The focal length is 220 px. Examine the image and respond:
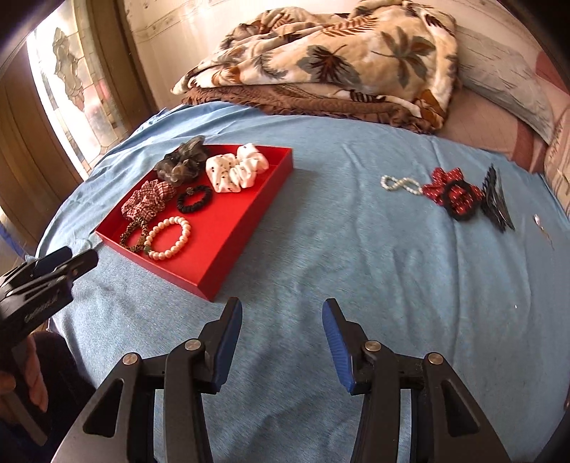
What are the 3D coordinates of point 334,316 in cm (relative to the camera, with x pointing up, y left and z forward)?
(-3.3, -2.5, 9.7)

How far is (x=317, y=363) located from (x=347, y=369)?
0.10 metres

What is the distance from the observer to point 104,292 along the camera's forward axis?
21.1 cm

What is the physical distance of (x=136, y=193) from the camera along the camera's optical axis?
0.938ft

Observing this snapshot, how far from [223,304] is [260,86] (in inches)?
22.34

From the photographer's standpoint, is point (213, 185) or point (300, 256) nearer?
point (300, 256)

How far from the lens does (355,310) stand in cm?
18.2

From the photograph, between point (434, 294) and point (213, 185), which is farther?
point (213, 185)

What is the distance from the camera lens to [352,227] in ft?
0.79

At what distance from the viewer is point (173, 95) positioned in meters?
0.94

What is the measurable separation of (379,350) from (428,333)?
0.432 feet

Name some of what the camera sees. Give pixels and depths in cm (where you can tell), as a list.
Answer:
- red bow [451,192]: 22.1 cm
- black clip [497,203]
- blue bedspread [356,249]: 22.3 cm

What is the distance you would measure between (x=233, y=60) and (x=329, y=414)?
0.80 m

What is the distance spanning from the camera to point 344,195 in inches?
10.87

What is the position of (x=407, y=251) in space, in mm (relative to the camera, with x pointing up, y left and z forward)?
(-6, -138, 212)

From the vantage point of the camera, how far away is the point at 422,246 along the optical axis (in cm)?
21.3

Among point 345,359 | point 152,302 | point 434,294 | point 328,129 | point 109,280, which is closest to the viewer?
point 345,359

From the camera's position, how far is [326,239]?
0.772 feet
